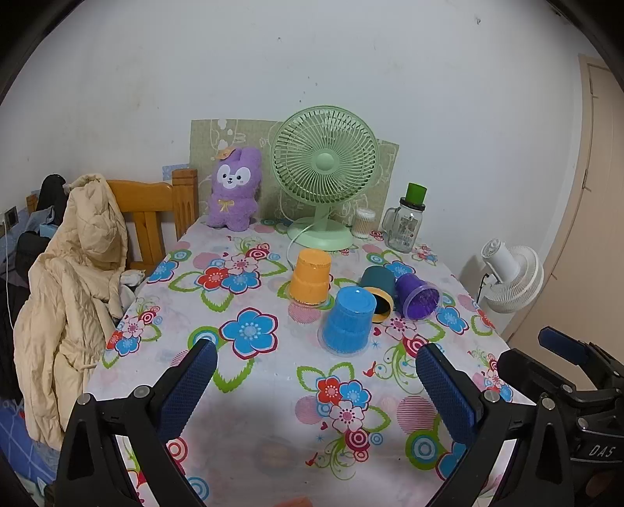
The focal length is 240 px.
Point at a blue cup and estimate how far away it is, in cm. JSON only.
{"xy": [345, 330], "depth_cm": 29.9}
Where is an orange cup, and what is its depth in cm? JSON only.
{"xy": [311, 277], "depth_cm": 36.8}
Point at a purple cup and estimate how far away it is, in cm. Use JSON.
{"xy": [419, 289], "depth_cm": 36.5}
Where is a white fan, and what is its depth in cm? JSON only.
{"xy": [516, 268], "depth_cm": 64.3}
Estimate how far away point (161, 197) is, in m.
0.573
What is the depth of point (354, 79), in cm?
48.8
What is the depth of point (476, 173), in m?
0.650
